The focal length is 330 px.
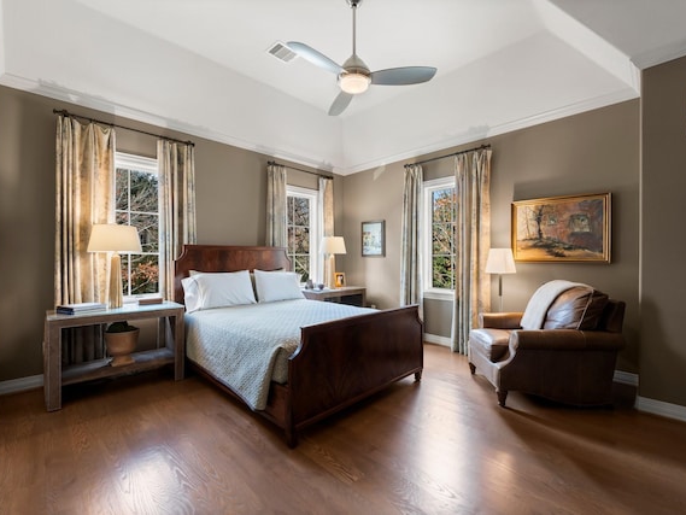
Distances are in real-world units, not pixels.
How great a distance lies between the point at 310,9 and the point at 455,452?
391 cm

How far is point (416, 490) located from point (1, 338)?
374 centimetres

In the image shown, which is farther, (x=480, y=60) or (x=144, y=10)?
(x=480, y=60)

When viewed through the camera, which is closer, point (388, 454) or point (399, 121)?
point (388, 454)

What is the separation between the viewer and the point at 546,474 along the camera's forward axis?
191 cm

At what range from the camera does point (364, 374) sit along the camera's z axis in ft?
9.22

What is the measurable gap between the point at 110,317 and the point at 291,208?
3065mm

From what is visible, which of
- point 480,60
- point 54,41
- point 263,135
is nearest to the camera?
point 54,41

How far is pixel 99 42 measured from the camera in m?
3.35

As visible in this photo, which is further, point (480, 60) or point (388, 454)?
point (480, 60)

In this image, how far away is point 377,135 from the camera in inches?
207

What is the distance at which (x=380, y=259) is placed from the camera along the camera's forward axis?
217 inches

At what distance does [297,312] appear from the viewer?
135 inches

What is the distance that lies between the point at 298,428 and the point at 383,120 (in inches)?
173

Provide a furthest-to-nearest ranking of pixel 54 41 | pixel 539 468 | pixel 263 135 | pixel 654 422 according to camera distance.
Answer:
1. pixel 263 135
2. pixel 54 41
3. pixel 654 422
4. pixel 539 468

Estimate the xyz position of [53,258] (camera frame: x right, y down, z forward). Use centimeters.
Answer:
(-281, 1, 332)

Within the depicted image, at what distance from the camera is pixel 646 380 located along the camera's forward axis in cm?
267

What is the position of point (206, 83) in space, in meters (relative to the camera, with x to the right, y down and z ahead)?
(-1.66, -2.13, 4.12)

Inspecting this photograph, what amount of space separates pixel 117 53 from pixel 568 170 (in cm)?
491

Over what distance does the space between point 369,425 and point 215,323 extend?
168cm

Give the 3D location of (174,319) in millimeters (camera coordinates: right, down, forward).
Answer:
(-1734, 634, 3479)

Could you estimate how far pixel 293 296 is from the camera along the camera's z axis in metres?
4.48

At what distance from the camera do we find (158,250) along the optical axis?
3994 mm
